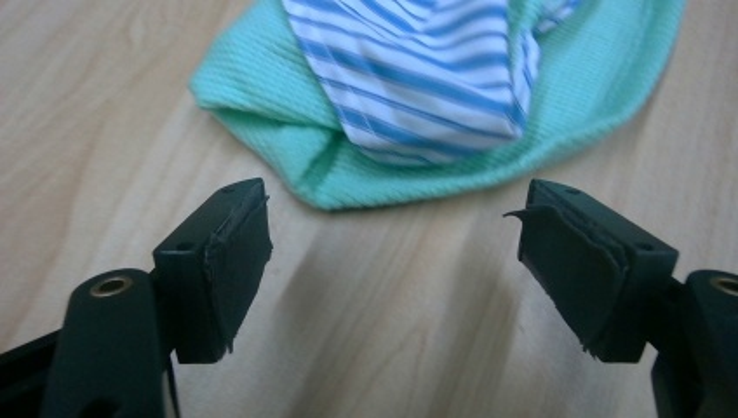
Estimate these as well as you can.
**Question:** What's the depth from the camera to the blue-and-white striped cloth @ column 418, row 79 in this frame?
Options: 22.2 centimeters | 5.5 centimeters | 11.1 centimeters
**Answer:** 11.1 centimeters

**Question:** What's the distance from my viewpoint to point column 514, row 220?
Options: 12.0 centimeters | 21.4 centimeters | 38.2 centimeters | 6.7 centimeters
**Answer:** 12.0 centimeters

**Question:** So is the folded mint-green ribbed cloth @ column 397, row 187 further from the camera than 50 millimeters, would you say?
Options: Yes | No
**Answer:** Yes

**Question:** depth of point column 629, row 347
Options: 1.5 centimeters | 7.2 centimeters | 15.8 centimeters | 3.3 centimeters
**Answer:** 7.2 centimeters

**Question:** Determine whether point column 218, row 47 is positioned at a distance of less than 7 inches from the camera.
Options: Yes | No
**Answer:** Yes

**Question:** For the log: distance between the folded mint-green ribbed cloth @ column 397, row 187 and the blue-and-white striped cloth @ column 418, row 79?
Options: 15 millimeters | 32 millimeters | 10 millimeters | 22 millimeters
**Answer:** 32 millimeters

